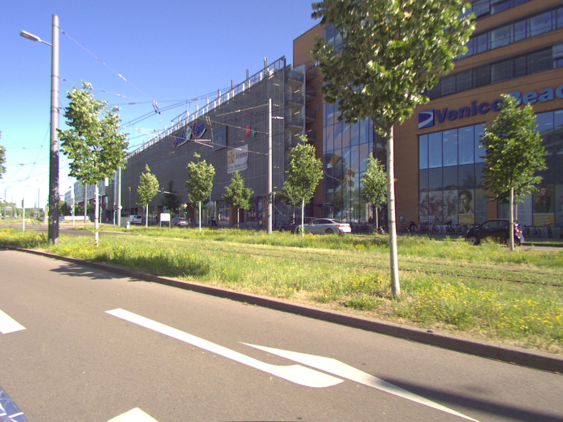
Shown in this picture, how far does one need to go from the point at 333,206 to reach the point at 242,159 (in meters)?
20.2

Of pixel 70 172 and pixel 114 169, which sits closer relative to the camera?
pixel 70 172

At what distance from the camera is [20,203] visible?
2835cm

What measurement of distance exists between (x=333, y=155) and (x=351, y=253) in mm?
29941

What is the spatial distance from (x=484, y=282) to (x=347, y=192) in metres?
35.9

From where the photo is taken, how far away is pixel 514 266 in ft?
38.9

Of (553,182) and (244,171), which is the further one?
(244,171)

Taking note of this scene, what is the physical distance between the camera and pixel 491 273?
9985 mm

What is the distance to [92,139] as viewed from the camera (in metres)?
12.7

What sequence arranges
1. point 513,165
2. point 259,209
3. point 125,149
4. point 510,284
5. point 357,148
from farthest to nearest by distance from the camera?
1. point 259,209
2. point 357,148
3. point 513,165
4. point 125,149
5. point 510,284

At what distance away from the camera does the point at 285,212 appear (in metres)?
49.3

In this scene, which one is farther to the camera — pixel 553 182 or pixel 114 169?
pixel 553 182

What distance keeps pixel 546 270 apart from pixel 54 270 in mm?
14197

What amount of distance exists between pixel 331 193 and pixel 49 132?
34.6 m

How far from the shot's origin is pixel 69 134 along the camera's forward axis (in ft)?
38.9

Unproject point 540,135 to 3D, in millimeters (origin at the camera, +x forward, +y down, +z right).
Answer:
(14131, -2853, 10073)

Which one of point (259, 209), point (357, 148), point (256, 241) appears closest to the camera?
point (256, 241)

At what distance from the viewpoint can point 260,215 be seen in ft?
179

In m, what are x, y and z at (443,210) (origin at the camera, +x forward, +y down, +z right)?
(36.93, -0.08, 16.59)

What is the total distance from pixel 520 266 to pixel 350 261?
5352 millimetres

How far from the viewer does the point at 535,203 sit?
3112 centimetres

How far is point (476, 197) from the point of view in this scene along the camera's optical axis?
34513 mm

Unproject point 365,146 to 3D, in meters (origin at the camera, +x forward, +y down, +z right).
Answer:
(40.25, -7.15, 9.53)
